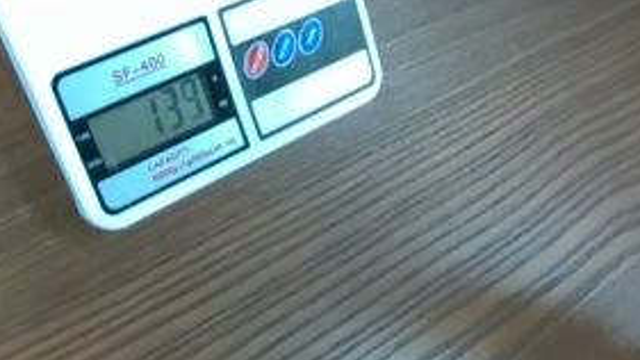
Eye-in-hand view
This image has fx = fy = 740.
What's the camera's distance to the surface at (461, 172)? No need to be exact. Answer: 39 centimetres from the camera.
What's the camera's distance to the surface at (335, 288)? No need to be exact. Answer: 34 centimetres from the camera.
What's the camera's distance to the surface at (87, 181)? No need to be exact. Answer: 26 centimetres from the camera.
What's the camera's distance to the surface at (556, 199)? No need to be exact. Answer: 43 centimetres from the camera.
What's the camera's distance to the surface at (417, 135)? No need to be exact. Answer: 37 centimetres from the camera.
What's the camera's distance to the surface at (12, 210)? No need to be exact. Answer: 26 centimetres from the camera.
